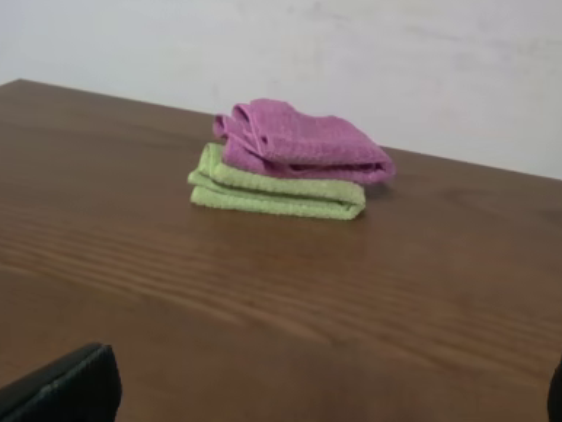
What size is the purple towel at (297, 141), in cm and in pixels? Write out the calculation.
Physical size ≈ 16.5 cm
Edge pixels: (214, 130), (386, 154)
Apparent size = √((386 - 214)² + (154 - 130)²) = 174 px
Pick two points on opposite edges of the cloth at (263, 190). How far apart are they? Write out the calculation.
Physical size ≈ 15.3 cm
Edge pixels: (194, 170), (352, 216)
Apparent size = √((352 - 194)² + (216 - 170)²) = 165 px
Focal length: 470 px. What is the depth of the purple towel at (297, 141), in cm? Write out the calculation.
Depth = focal length × physical size / apparent size = 470 × 16.5 / 174 = 44.6 cm
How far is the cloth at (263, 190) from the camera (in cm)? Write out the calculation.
Depth = focal length × physical size / apparent size = 470 × 15.3 / 165 = 43.6 cm
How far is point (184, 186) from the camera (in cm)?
47.3
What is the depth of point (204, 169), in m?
0.434
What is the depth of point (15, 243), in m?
0.367
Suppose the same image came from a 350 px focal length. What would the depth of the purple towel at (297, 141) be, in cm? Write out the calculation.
Depth = focal length × physical size / apparent size = 350 × 16.5 / 174 = 33.2 cm
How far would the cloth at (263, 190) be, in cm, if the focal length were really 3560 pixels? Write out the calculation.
Depth = focal length × physical size / apparent size = 3560 × 15.3 / 165 = 330.1 cm
